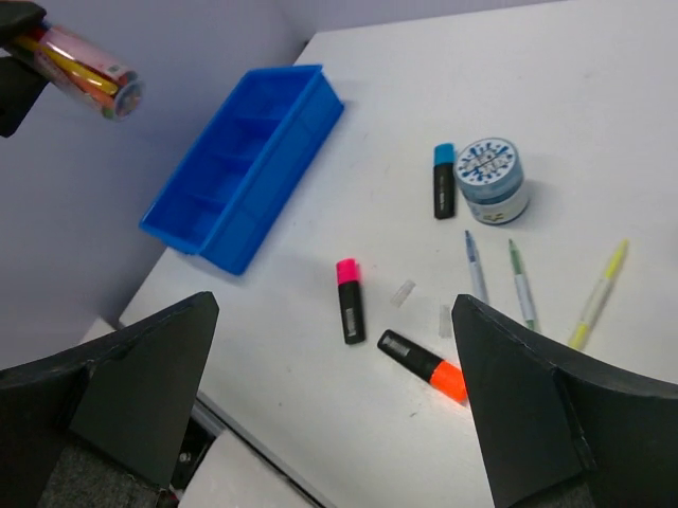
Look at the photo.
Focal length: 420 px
(1) Can you tell me which is farther away, the tape roll at [492, 180] or the spot at [128, 377]?
Solution: It would be the tape roll at [492, 180].
(2) Is the blue tray at [243, 159] in front of the tube at [79, 60], as seen from the camera?
Solution: no
(3) What's the z-distance of the yellow stick at [599, 294] from the camera? Measure in centimeters.
Solution: The depth is 37 centimeters.
(4) distance camera the blue-capped highlighter at [444, 180]
Measure in centimeters.
Solution: That's 50 centimeters.
(5) Estimate, in the real 3D scene, the distance from the spot at [160, 287] to the tube at [79, 60]. Measure in centimeters.
Solution: 47 centimeters
(6) Of the spot at [359, 155] and the pink-capped highlighter at [351, 301], which has the smaller depth?
Solution: The pink-capped highlighter at [351, 301] is closer.
(7) Give me the direct distance from the blue tray at [243, 159] to the pink-capped highlighter at [351, 301]. Measure in centimeters.
Solution: Approximately 33 centimeters.
